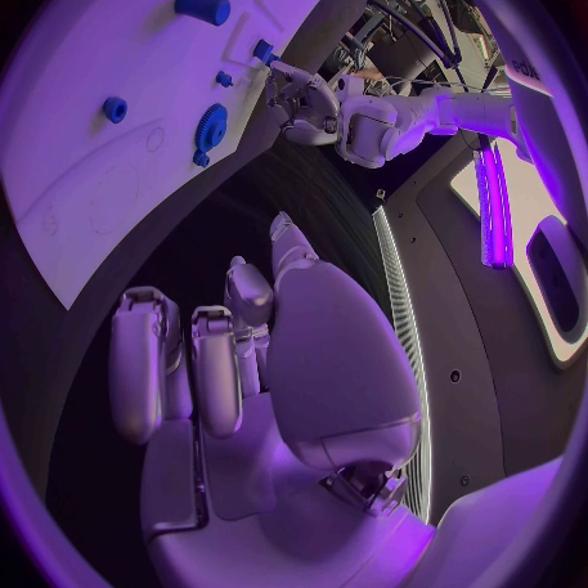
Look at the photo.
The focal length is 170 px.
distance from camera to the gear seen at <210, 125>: 0.18m
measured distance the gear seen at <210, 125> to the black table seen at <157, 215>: 0.15m
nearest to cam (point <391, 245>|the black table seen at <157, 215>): The black table seen at <157, 215>
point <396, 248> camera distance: 1.88m
